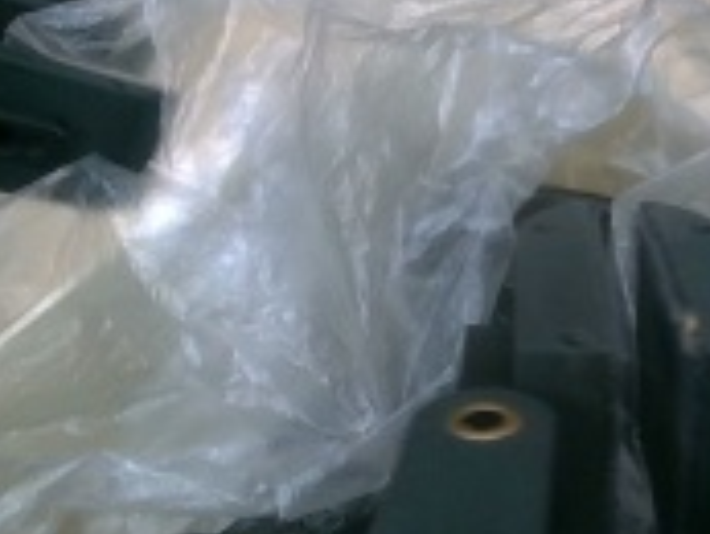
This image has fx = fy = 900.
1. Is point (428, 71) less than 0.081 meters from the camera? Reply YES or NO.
NO
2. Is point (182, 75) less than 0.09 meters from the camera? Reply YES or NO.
NO
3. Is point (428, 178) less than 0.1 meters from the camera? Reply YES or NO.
NO
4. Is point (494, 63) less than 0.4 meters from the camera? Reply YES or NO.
YES
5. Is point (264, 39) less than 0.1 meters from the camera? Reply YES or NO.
NO
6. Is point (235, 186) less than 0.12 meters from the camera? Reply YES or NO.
NO
